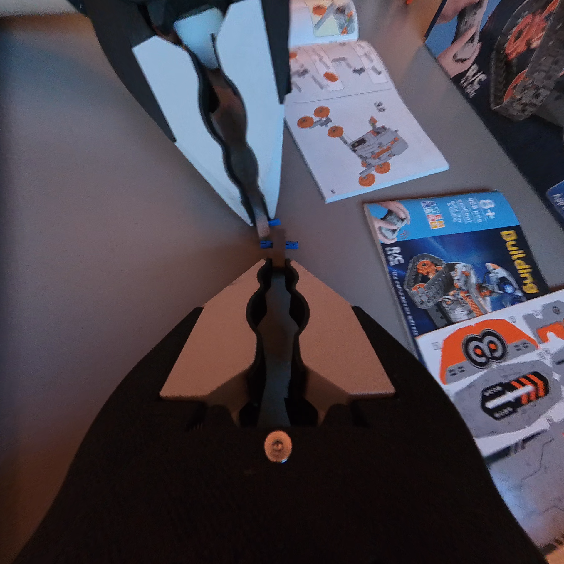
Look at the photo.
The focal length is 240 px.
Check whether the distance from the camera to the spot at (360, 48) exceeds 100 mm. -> yes
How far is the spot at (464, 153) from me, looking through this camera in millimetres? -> approximately 221 mm
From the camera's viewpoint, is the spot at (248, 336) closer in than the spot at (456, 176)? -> yes
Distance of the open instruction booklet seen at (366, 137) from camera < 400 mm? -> yes
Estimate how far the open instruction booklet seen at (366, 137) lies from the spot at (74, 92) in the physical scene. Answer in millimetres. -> approximately 249 mm
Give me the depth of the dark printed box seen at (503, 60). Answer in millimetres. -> approximately 210 mm
